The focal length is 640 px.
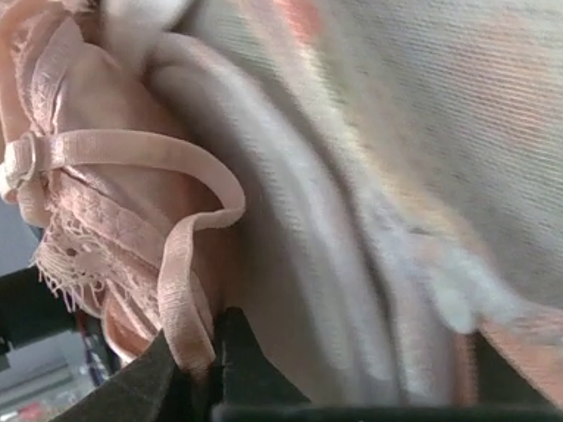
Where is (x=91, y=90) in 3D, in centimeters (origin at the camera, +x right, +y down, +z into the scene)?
(-4.5, -2.8, 14.7)

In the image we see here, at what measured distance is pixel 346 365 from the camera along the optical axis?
0.126 m

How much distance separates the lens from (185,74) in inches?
5.81

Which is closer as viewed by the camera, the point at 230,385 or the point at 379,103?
the point at 230,385

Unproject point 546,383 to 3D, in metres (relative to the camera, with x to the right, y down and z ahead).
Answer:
(0.041, 0.027, 0.101)

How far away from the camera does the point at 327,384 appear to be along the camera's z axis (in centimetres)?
13.2

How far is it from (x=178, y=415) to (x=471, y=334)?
0.177ft

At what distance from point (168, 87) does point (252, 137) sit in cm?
3.3

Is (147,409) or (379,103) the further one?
(379,103)

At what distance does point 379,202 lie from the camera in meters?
0.112

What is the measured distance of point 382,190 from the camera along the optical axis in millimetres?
110

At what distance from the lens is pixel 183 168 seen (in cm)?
13.9

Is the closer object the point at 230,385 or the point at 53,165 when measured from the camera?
the point at 230,385

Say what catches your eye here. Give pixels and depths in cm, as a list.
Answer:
- bra [96,140]: 13.9 cm

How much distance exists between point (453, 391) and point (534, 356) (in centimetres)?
1.7

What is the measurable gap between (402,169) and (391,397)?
0.043m

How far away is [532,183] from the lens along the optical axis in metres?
0.100

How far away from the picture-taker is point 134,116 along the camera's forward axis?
0.149 m
